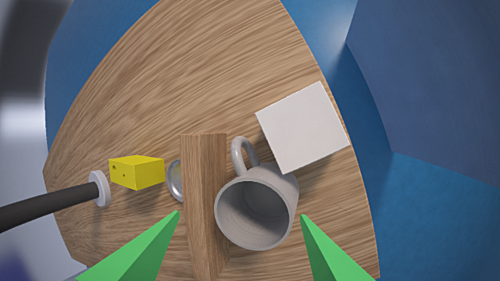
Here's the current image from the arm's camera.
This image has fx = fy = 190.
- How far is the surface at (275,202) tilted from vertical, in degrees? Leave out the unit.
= 90
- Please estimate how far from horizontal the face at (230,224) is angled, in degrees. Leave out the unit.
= 90
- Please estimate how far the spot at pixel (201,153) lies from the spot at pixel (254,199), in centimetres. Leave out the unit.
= 9.3
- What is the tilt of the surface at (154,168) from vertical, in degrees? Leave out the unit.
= 0
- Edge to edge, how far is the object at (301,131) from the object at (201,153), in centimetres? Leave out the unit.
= 5.7
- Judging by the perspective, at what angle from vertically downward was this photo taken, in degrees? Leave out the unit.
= 18
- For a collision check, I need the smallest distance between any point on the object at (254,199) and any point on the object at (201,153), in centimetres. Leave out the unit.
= 2.1
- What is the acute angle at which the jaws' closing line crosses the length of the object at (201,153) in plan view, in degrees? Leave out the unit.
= 90
